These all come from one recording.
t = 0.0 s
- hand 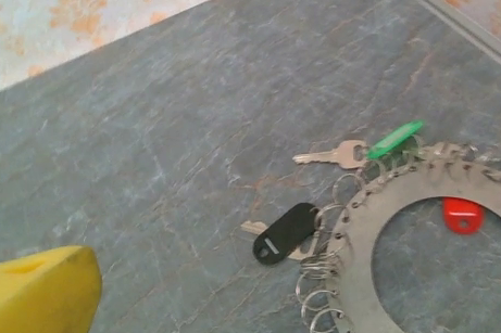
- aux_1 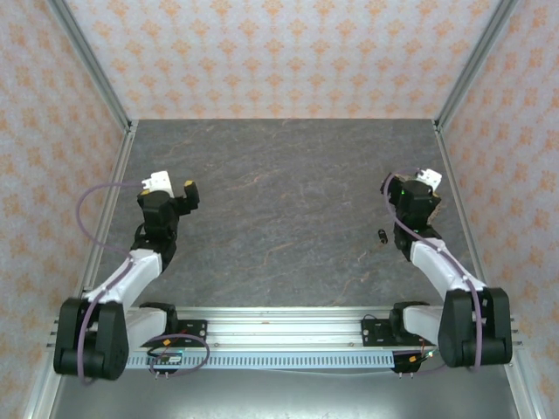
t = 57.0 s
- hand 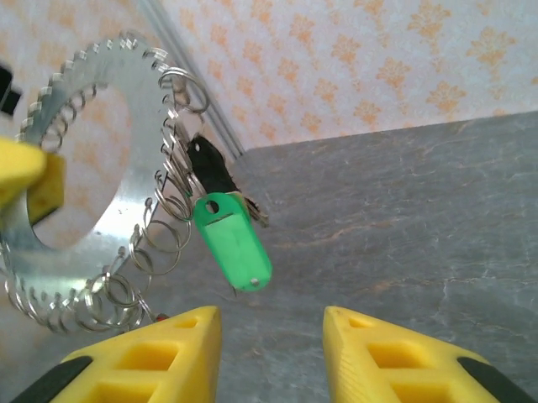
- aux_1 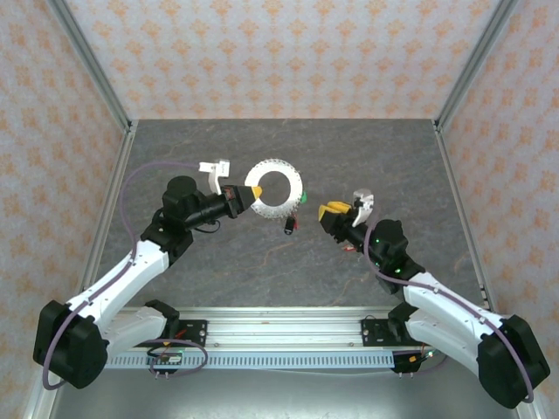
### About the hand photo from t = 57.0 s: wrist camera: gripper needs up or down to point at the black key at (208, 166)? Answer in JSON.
{"value": "up"}

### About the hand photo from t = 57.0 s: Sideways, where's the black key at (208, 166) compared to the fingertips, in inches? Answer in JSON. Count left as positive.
{"left_in": 1.1}

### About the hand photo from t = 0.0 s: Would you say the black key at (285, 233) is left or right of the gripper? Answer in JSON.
{"value": "left"}

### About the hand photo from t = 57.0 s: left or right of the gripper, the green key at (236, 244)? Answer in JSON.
{"value": "left"}

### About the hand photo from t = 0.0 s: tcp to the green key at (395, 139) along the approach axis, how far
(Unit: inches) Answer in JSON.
{"value_in": 7.2}

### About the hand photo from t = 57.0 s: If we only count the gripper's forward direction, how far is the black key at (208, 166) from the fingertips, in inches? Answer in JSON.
{"value_in": 2.4}

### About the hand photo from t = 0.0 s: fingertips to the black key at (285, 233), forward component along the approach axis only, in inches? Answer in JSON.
{"value_in": 5.4}

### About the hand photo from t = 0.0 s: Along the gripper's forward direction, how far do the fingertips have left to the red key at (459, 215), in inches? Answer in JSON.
{"value_in": 5.2}

